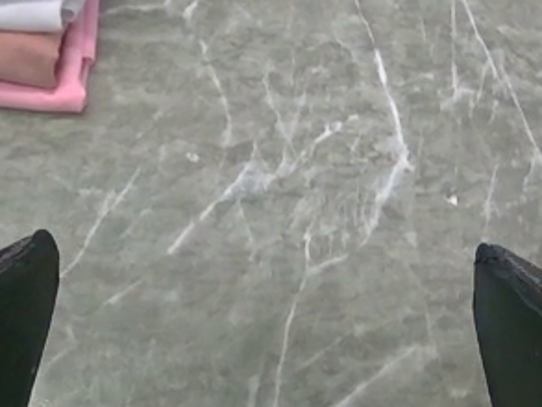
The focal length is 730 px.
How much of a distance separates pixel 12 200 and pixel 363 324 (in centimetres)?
21.4

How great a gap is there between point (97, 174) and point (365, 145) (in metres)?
0.179

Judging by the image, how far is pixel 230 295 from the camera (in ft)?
1.371

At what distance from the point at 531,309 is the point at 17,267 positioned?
0.288 feet

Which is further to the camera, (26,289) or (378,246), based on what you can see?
(378,246)

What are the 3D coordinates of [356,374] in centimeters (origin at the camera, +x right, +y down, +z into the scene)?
(4.9, 9.7, 41.6)

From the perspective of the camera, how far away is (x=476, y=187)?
49.9 cm

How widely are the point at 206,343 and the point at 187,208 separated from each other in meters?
0.082

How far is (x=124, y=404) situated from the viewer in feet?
1.236

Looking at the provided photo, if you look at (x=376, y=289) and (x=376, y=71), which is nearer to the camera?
(x=376, y=289)

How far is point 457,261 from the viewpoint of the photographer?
1.532 feet

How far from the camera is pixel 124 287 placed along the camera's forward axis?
40.4 centimetres

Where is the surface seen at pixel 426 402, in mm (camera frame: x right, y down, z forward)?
(90, 114, 419)

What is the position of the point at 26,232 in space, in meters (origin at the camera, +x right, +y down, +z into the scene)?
(-0.135, 0.016, 0.404)

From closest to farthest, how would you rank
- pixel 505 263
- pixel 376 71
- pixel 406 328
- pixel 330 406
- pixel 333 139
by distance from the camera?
pixel 505 263 < pixel 330 406 < pixel 406 328 < pixel 333 139 < pixel 376 71

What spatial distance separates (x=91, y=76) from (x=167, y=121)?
5.6 cm

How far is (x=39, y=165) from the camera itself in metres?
0.423

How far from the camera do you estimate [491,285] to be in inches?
5.34

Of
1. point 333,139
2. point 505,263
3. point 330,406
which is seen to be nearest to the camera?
point 505,263

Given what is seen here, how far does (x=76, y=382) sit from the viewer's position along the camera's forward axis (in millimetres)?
375

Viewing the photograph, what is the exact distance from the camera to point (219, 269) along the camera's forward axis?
0.423 m

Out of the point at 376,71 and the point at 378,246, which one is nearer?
the point at 378,246

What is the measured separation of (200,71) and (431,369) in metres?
0.240
